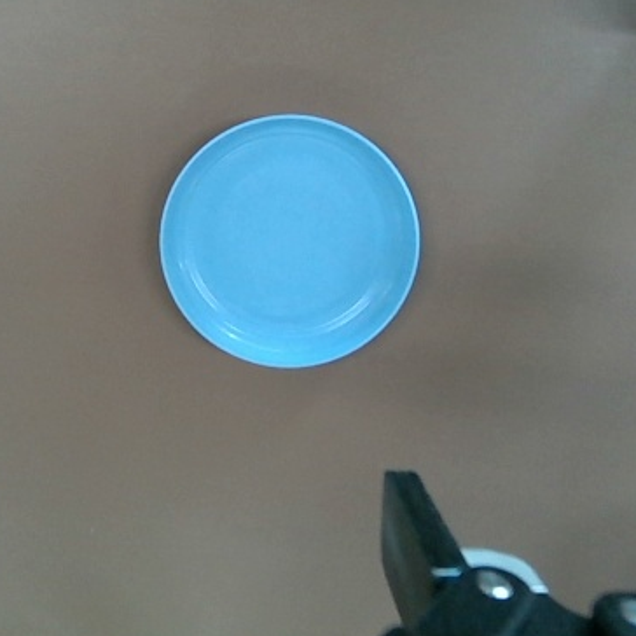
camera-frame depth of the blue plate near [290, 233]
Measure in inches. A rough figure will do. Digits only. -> 21
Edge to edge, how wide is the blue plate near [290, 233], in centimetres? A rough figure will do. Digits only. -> 20
